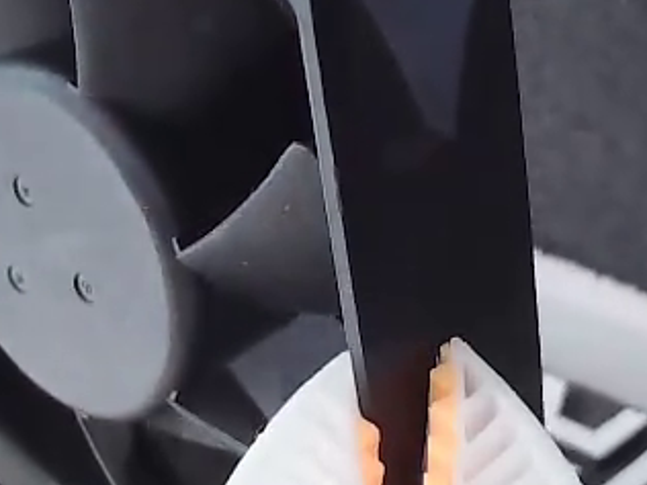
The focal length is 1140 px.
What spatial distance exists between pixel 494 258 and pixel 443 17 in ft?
0.11

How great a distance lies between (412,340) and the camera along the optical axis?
0.14m

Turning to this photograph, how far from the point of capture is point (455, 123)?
0.14 metres

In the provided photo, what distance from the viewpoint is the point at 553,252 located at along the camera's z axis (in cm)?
35.5

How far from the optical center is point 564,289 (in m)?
0.36

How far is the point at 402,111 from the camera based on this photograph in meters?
0.13

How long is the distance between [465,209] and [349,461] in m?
0.04

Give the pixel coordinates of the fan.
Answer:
[136, 236]

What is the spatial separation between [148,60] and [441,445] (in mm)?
62

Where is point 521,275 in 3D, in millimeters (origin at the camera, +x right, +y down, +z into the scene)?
(28, 5, 157)

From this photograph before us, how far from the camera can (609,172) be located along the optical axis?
330 millimetres

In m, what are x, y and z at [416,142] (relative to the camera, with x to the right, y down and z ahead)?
(0.011, -0.012, 0.133)

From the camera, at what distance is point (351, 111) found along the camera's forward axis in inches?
4.86

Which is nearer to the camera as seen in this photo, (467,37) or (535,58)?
(467,37)

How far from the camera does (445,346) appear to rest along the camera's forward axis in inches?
5.54
